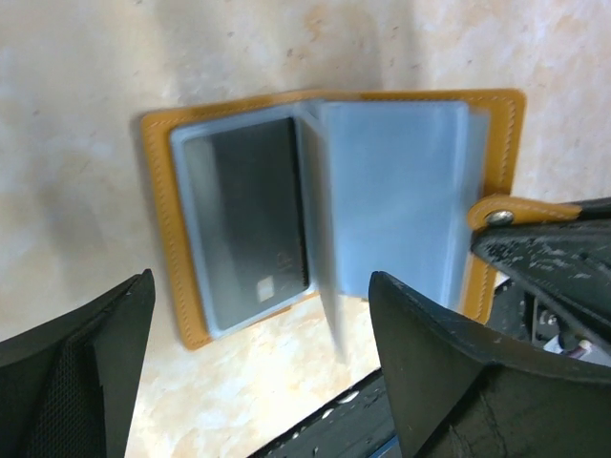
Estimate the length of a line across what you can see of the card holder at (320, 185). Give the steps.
Physical span ≈ 12.8 cm
Edges: (160, 228), (481, 197)
Apparent span = √((481 - 160)² + (228 - 197)²) = 322 px
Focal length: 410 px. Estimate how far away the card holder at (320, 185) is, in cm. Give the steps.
Depth = focal length × physical span / apparent span = 410 × 12.8 / 322 = 16.3 cm
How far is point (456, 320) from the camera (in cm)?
9.8
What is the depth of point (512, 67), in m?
0.253
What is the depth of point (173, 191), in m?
0.163
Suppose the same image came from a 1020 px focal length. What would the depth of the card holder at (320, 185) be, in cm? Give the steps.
Depth = focal length × physical span / apparent span = 1020 × 12.8 / 322 = 40.5 cm
